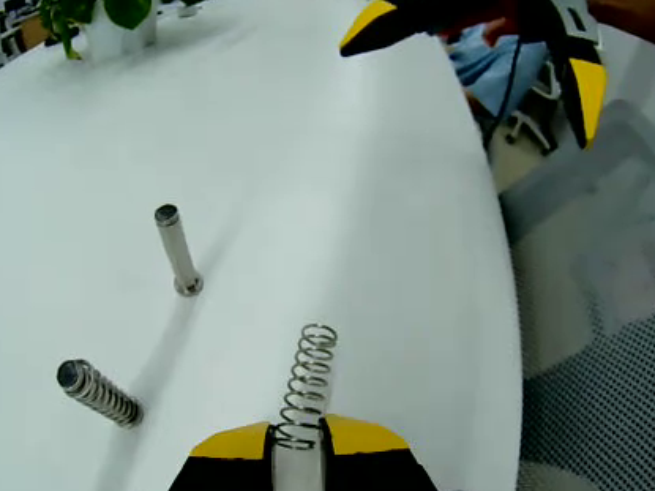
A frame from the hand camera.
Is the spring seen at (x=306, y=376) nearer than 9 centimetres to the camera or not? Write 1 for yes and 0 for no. 0
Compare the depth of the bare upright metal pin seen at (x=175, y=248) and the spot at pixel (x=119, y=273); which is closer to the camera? the bare upright metal pin seen at (x=175, y=248)
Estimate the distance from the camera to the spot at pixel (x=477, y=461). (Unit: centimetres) 14.0 centimetres
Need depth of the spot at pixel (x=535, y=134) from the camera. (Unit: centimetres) 239.8 centimetres
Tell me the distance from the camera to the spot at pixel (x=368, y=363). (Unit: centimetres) 17.0 centimetres
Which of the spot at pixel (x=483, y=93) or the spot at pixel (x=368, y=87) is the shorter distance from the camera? the spot at pixel (x=368, y=87)
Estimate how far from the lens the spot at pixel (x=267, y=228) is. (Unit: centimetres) 22.1 centimetres
